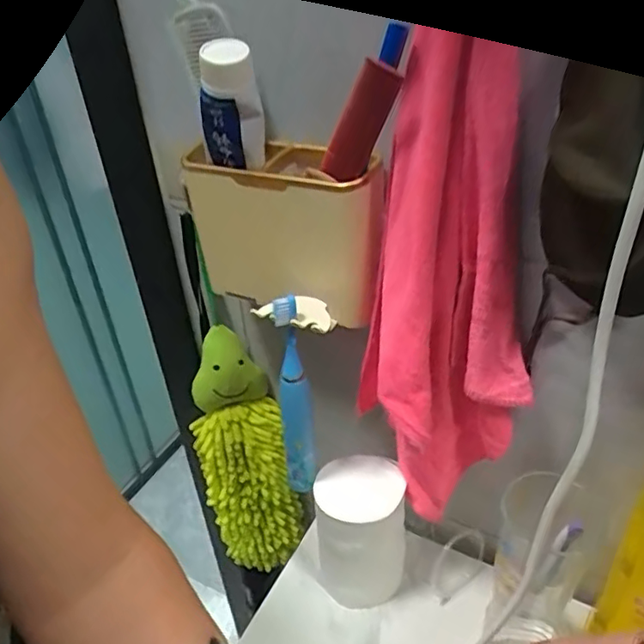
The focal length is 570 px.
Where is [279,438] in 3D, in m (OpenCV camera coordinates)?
(-0.045, 0.124, 0.613)

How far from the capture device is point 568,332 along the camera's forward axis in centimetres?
41.0

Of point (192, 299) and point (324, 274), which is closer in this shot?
point (324, 274)

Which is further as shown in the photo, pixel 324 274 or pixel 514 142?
pixel 324 274

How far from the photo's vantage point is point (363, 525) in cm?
46.0

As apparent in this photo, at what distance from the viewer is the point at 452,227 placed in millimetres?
336

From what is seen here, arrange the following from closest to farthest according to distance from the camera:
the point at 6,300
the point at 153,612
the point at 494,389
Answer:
1. the point at 6,300
2. the point at 153,612
3. the point at 494,389

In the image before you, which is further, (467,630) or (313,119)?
(467,630)

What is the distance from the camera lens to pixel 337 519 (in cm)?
46.7

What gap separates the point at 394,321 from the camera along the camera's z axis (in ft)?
1.248

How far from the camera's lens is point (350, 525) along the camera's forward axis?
46.2 cm

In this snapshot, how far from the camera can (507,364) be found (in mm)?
409

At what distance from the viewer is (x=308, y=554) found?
22.48 inches

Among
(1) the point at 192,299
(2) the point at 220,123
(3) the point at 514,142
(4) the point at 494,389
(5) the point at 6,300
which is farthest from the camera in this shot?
(1) the point at 192,299

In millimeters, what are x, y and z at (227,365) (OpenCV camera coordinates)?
(-93, 43, 565)

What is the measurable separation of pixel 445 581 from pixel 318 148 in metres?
0.417

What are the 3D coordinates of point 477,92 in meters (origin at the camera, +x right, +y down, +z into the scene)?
(0.078, -0.115, 0.286)

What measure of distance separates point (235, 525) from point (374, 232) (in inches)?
16.83

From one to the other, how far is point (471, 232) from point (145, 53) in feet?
0.925

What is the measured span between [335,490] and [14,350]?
0.980ft

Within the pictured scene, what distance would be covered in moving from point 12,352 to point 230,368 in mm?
308

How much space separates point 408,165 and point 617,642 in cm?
31.6

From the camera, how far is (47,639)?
32.1 centimetres
